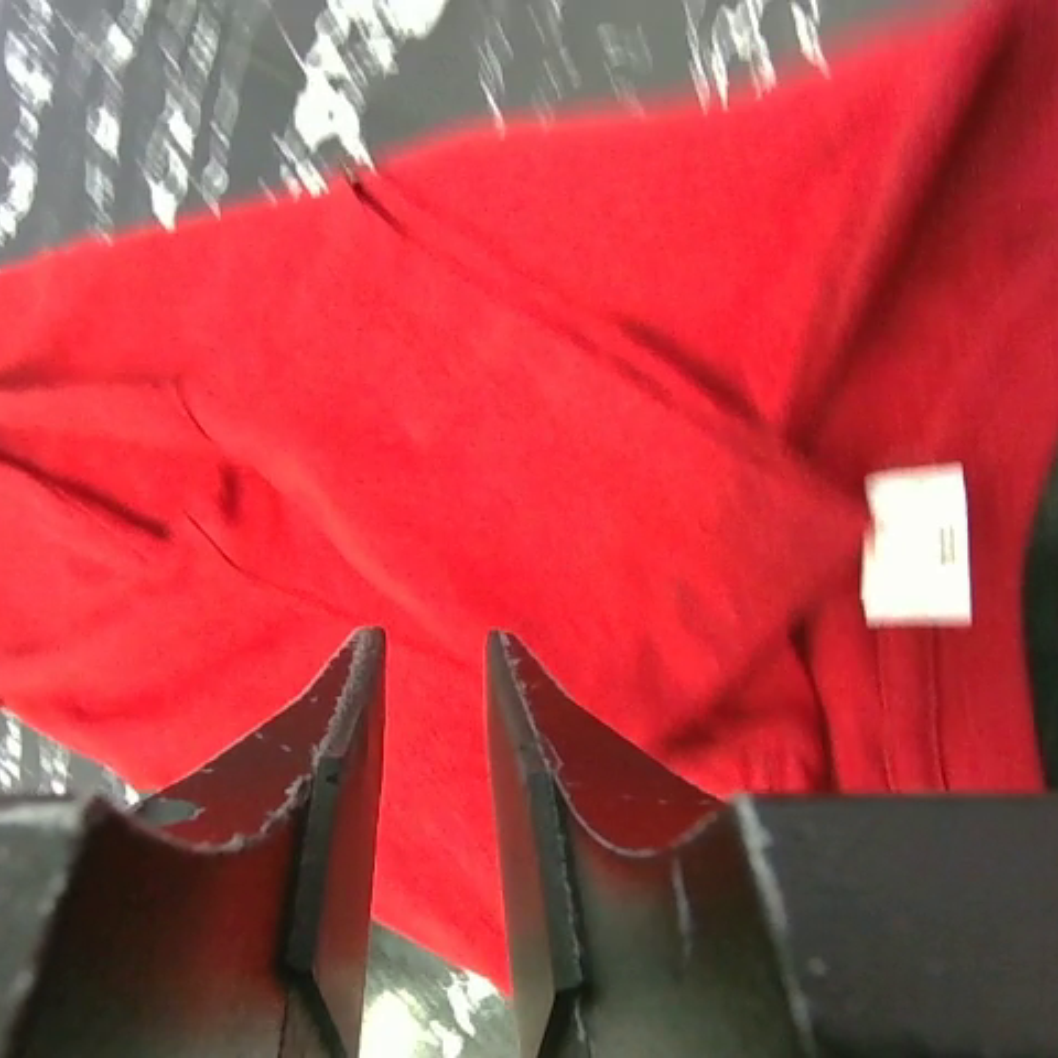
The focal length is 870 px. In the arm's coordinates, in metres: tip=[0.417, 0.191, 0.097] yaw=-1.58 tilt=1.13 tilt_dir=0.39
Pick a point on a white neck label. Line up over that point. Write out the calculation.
White neck label: pixel (915, 583)
Going straight down, the gripper lands at: (630, 644)
Error right in the image ≈ 0.061 m
Error up in the image ≈ 0.013 m
Image right, in the arm's axes = (cos(yaw), sin(yaw)) = (cos(-1.58), sin(-1.58)) = (-0.009, -1.000)
Image up, in the arm's axes = (-sin(yaw), cos(yaw)) = (1.000, -0.009)
Move = error right × image right + error up × image up = 0.061 × (-0.009, -1.000) + 0.013 × (1.000, -0.009) = (0.012, -0.061) m
New position = tip + move = (0.417, 0.191) + (0.012, -0.061) = (0.429, 0.130) m
Length of the move = √(0.012² + (-0.061)²) = 0.062 m
Lined up already (within 0.02 m)? 0.062 ≥ 0.02, so no
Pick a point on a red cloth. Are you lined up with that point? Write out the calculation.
Red cloth: pixel (563, 384)
Going straight down, the gripper lands at: (630, 644)
Error right in the image ≈ -0.017 m
Error up in the image ≈ 0.067 m
Image right, in the arm's axes = (cos(yaw), sin(yaw)) = (cos(-1.58), sin(-1.58)) = (-0.009, -1.000)
Image up, in the arm's axes = (-sin(yaw), cos(yaw)) = (1.000, -0.009)
Move = error right × image right + error up × image up = -0.017 × (-0.009, -1.000) + 0.067 × (1.000, -0.009) = (0.067, 0.016) m
New position = tip + move = (0.417, 0.191) + (0.067, 0.016) = (0.484, 0.207) m
Length of the move = √(0.067² + 0.016²) = 0.069 m
Lined up (within 0.02 m)? 0.069 ≥ 0.02, so no
